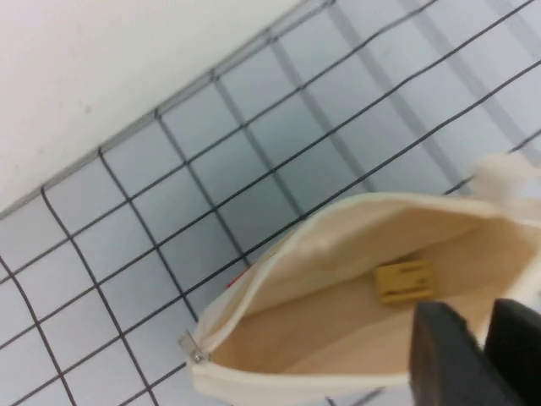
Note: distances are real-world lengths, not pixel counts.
[request] Report the point-to-point distance between pixel (122, 208) and pixel (284, 223). A rough figure will do.
[reply] approx. 12 centimeters
[request] Give the 3D distance separating pixel (311, 15) and pixel (195, 269). A rough figure will do.
[reply] approx. 23 centimeters
[request] Say how far pixel (193, 44) is from pixel (357, 63). A rough figure will do.
[reply] approx. 13 centimeters
[request] What distance separates pixel (357, 63) from the camera? A rough figure will do.
[reply] approx. 41 centimeters
[request] Can you tell how far pixel (284, 223) is from the camera? A rough figure will do.
[reply] approx. 38 centimeters
